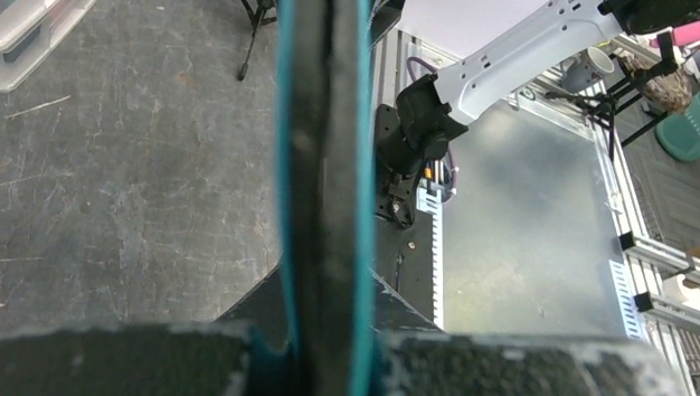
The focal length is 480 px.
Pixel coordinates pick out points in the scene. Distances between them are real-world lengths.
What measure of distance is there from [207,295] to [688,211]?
9.734 ft

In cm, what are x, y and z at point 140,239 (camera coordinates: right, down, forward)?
(-21.8, 4.3, 49.4)

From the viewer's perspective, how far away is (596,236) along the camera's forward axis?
851mm

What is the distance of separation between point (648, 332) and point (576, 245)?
0.553 ft

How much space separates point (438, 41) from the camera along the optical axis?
0.90 metres

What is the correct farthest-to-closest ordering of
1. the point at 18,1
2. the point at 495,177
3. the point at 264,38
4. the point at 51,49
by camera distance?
1. the point at 495,177
2. the point at 264,38
3. the point at 51,49
4. the point at 18,1

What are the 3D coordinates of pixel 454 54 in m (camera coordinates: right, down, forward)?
(0.199, -0.275, 0.920)

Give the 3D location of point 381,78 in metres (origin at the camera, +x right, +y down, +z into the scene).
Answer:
(0.052, -0.198, 0.796)

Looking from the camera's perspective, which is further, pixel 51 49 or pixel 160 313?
pixel 51 49

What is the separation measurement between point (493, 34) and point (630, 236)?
429mm

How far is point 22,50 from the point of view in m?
0.50

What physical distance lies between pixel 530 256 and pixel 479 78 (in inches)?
12.79

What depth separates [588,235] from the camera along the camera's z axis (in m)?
0.84

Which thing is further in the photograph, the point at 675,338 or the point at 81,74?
the point at 675,338

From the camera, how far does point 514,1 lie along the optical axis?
0.81 metres

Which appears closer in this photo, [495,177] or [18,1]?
[18,1]

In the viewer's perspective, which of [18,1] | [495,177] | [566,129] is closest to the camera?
[18,1]

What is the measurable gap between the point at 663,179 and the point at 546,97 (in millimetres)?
2229

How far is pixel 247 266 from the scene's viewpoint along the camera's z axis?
0.54 meters

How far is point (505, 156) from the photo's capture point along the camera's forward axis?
2.771 ft

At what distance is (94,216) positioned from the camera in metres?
0.48

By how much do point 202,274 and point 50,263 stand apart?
14.3cm

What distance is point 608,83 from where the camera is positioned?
1.53m
